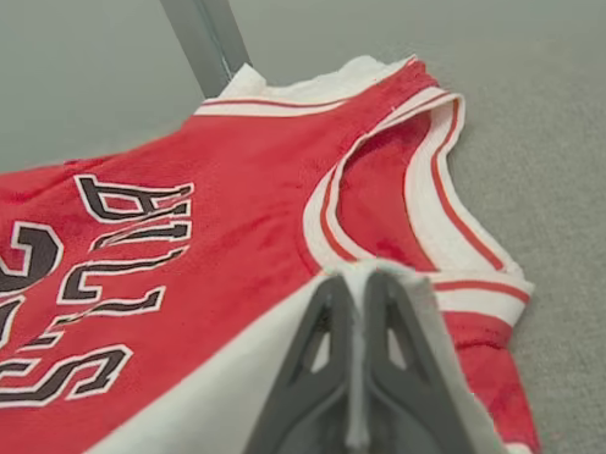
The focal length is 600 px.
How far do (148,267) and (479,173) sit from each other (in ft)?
0.53

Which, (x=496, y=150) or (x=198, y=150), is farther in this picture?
(x=198, y=150)

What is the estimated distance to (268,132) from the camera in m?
0.36

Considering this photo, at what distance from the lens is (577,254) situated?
223 mm

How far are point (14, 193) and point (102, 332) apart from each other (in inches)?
7.07

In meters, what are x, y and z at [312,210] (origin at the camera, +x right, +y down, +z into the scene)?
(0.005, -0.007, 0.275)

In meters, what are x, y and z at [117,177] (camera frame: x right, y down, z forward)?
(-0.104, -0.028, 0.349)

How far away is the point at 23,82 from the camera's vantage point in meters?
0.78

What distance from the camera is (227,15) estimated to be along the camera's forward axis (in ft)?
2.41

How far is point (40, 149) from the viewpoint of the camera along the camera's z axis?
83.1 cm

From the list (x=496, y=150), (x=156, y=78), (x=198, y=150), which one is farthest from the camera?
(x=156, y=78)

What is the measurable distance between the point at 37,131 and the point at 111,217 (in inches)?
21.68

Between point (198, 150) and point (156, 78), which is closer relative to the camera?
point (198, 150)

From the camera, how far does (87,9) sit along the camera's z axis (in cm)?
72.7

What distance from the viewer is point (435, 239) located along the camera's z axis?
0.24 metres

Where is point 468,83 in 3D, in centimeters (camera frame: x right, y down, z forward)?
(10.0, -8.6, 36.1)

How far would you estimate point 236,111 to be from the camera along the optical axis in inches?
15.28

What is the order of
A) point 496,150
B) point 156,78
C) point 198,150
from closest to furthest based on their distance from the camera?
1. point 496,150
2. point 198,150
3. point 156,78

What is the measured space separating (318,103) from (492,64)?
0.11 m

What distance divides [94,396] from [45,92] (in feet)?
2.13

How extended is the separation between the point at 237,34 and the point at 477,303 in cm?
62.4

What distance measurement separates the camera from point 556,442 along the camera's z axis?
0.17 metres
